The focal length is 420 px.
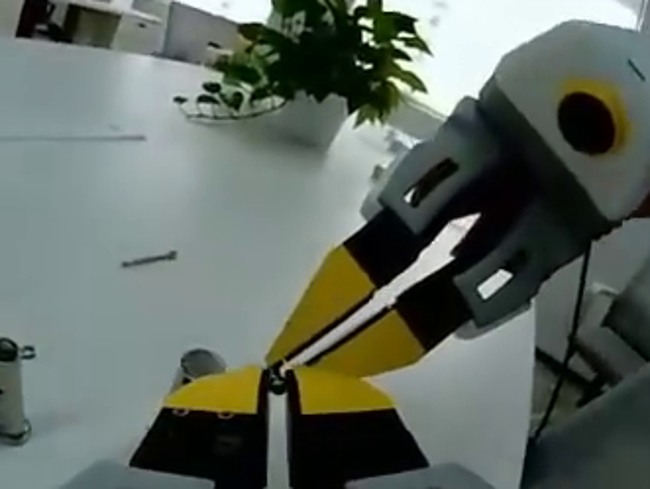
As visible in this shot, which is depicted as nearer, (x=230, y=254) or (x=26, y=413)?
(x=26, y=413)

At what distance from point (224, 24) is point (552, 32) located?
74.39 inches

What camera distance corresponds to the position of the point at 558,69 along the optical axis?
10.7cm

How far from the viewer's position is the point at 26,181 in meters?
0.30

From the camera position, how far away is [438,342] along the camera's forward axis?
0.453 feet

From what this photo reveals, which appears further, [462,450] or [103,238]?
[103,238]

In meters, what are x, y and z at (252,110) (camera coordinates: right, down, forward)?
(-0.165, -0.307, 0.915)

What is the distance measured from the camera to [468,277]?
0.14 meters

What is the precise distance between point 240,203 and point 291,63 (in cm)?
41.5

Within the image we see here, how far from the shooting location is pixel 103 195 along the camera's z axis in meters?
0.35

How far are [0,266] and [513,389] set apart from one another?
1.481ft

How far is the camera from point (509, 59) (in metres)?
0.13

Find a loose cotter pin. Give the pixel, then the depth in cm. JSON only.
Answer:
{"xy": [148, 260], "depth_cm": 30.6}

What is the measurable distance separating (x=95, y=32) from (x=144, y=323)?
365.6cm

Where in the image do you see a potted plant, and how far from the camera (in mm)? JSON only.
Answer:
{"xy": [326, 52], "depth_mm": 761}

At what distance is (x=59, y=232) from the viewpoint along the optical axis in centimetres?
27.7

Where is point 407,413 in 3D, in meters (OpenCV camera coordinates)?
(0.064, 0.126, 0.289)

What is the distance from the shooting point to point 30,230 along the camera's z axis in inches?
10.20
